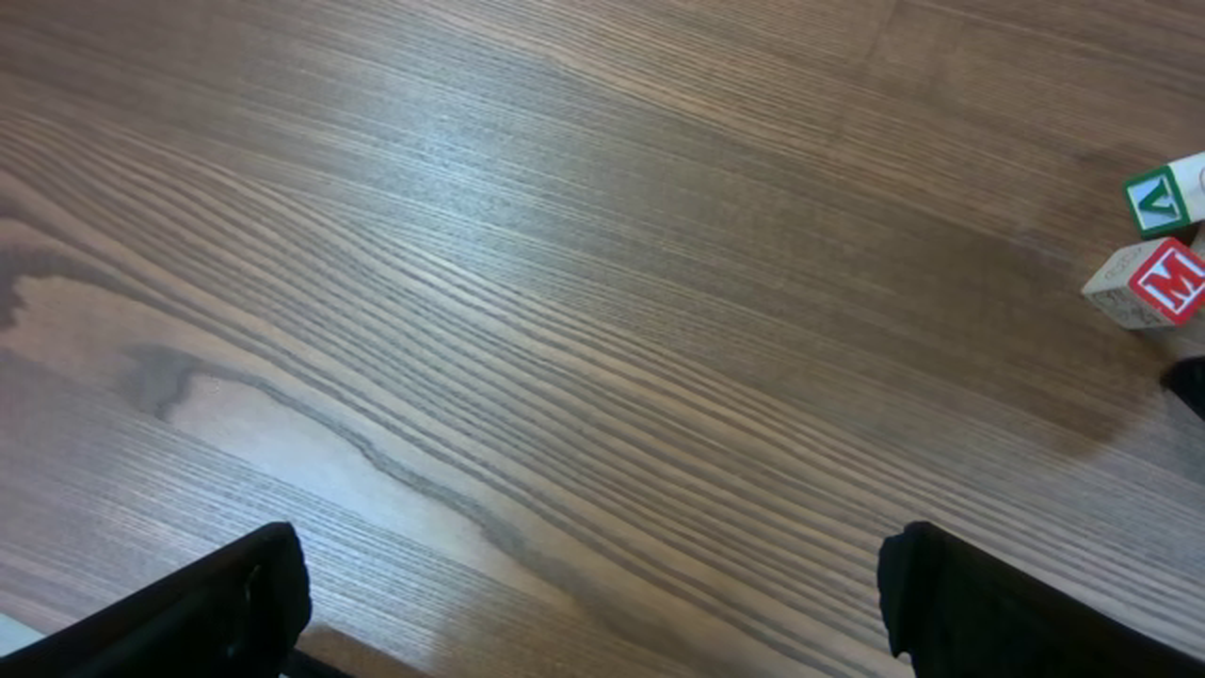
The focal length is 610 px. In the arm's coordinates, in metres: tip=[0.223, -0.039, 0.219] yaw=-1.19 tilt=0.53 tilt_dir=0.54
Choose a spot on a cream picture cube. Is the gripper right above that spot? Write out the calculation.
Cream picture cube: pixel (1143, 289)
Where the gripper would land: (642, 433)
Offset right in the image ≈ 0.228 m
Offset up in the image ≈ 0.072 m
Image right, in the arm's axes = (cos(yaw), sin(yaw)) = (cos(-1.19), sin(-1.19)) = (0.372, -0.928)
Image up, in the arm's axes = (-sin(yaw), cos(yaw)) = (0.928, 0.372)
Move = offset right × image right + offset up × image up = 0.228 × (0.372, -0.928) + 0.072 × (0.928, 0.372) = (0.152, -0.185) m
New position = tip + move = (0.223, -0.039) + (0.152, -0.185) = (0.375, -0.224) m
Length of the move = √(0.152² + (-0.185)²) = 0.239 m
Lined up (within 0.02 m)? 0.239 ≥ 0.02, so no
